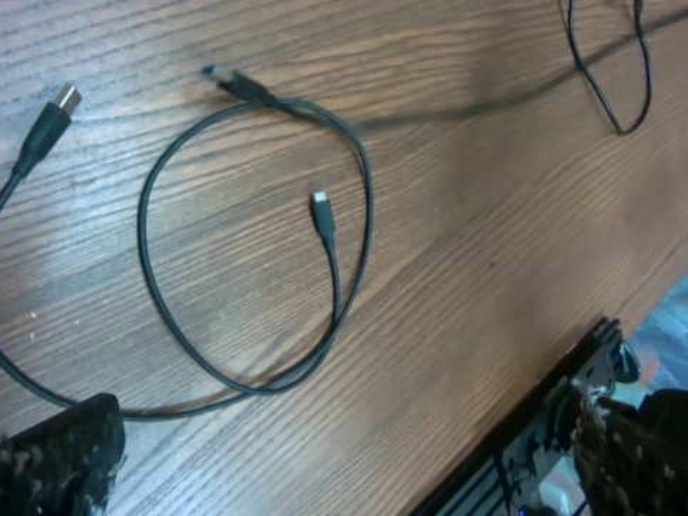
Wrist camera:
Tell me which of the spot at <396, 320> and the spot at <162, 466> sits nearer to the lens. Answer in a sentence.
Between the spot at <396, 320> and the spot at <162, 466>, the one more in the foreground is the spot at <162, 466>.
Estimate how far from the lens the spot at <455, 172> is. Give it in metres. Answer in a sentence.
The spot at <455, 172> lies at roughly 0.398 m from the camera.
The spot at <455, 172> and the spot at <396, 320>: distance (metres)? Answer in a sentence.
The straight-line distance between the spot at <455, 172> and the spot at <396, 320> is 0.137 m.
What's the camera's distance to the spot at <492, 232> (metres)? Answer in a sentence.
From the viewpoint of this photo, the spot at <492, 232> is 0.431 m away.
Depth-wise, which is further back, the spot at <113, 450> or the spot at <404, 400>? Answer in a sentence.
Between the spot at <113, 450> and the spot at <404, 400>, the greater distance from the camera belongs to the spot at <404, 400>.
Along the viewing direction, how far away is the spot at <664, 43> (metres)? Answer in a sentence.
Along the camera's viewing axis, the spot at <664, 43> is 0.604 m out.
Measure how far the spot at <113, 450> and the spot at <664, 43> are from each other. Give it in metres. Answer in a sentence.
The distance from the spot at <113, 450> to the spot at <664, 43> is 0.768 m.
